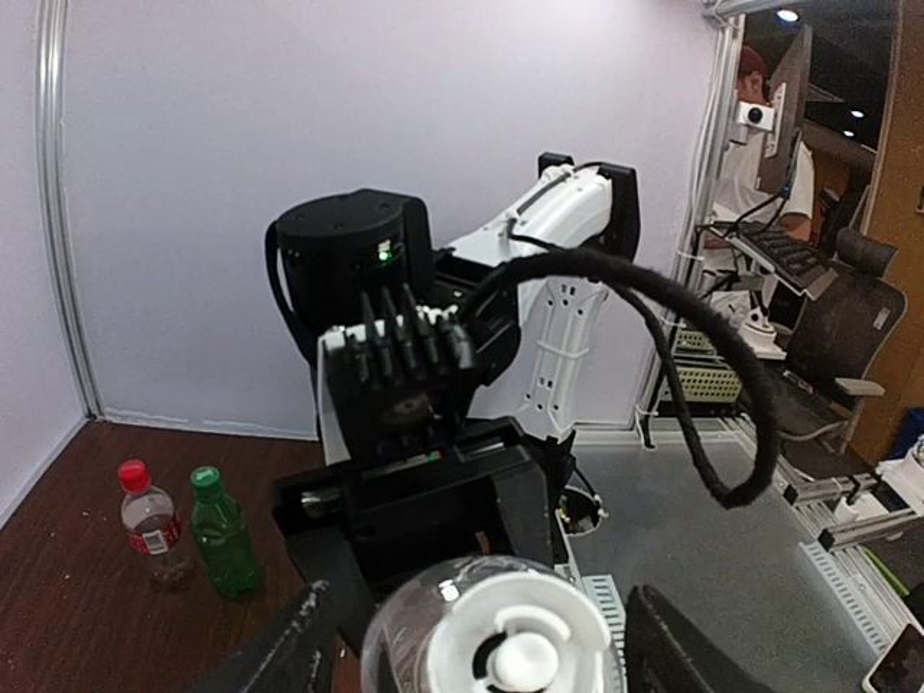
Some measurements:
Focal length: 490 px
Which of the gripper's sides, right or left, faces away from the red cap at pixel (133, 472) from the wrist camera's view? right
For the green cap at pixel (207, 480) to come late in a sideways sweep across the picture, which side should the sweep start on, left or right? right
